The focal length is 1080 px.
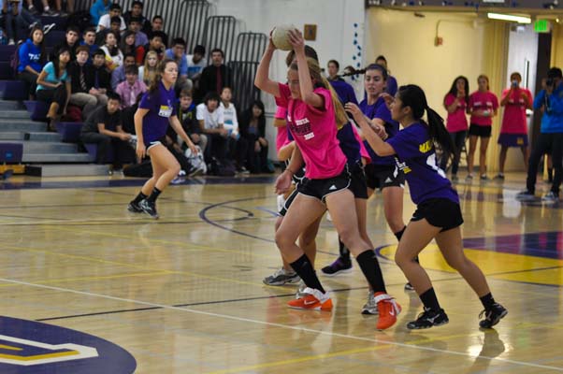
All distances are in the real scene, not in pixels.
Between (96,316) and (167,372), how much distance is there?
1.50m

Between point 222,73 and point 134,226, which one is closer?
point 134,226

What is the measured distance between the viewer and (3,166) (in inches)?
686

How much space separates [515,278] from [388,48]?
47.1 ft

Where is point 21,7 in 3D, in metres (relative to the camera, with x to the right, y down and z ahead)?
(-5.19, -3.59, 21.62)

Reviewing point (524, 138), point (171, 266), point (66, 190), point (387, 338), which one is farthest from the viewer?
point (524, 138)

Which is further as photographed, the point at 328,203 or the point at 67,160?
the point at 67,160

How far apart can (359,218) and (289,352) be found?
82.7 inches

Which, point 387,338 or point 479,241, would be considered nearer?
point 387,338

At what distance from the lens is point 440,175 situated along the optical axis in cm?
712

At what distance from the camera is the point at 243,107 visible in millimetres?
23750

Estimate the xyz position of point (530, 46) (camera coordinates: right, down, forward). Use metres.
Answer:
(6.25, -3.53, 27.22)

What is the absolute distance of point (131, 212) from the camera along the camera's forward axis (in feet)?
42.7

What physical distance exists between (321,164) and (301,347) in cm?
159

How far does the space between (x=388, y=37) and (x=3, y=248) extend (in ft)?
48.6

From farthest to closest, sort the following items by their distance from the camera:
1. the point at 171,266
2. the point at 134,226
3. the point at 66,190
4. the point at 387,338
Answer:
1. the point at 66,190
2. the point at 134,226
3. the point at 171,266
4. the point at 387,338

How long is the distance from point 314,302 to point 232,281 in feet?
3.85

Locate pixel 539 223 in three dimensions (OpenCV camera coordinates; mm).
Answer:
(3389, 486, 14266)

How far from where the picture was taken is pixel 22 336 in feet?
20.3

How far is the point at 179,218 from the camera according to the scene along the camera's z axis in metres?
12.9

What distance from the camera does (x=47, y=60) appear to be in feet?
67.1

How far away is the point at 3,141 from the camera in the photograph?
18.6 m

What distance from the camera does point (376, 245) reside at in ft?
37.2
